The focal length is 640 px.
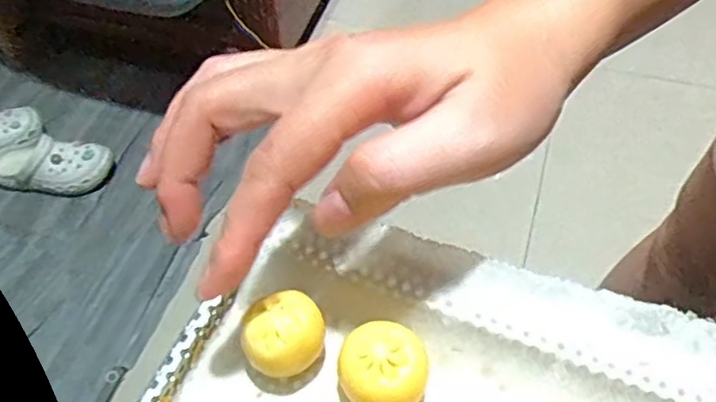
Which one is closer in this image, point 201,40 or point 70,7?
point 70,7

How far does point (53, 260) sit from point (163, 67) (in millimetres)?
515

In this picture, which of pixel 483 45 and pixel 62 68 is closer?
pixel 483 45

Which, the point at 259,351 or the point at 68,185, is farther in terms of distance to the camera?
the point at 68,185

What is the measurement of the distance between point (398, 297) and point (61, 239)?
1155mm

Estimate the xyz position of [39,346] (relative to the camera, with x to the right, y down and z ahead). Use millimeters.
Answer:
(-558, 255, 1099)

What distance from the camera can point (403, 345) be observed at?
20.3 centimetres

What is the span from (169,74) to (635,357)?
55.51 inches

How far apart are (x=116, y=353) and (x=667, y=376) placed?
1046 mm

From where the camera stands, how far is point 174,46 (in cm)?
143.4

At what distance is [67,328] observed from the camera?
111.3 centimetres

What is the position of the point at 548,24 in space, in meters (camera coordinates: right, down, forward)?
(0.064, -0.060, 0.217)

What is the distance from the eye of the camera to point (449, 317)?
0.714 feet

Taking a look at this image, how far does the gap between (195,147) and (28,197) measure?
1238mm

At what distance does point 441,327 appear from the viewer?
0.218 meters

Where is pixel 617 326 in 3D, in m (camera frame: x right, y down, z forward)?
(0.084, 0.041, 0.210)

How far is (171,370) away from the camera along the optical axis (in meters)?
0.209

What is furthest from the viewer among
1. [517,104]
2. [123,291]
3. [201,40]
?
[201,40]

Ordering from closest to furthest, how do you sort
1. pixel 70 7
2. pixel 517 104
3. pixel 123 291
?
1. pixel 517 104
2. pixel 123 291
3. pixel 70 7

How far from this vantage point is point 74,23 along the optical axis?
4.379 feet

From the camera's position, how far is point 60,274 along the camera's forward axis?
1.176m

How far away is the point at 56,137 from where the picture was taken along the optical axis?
1.311 metres

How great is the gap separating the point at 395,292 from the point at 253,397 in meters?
0.060
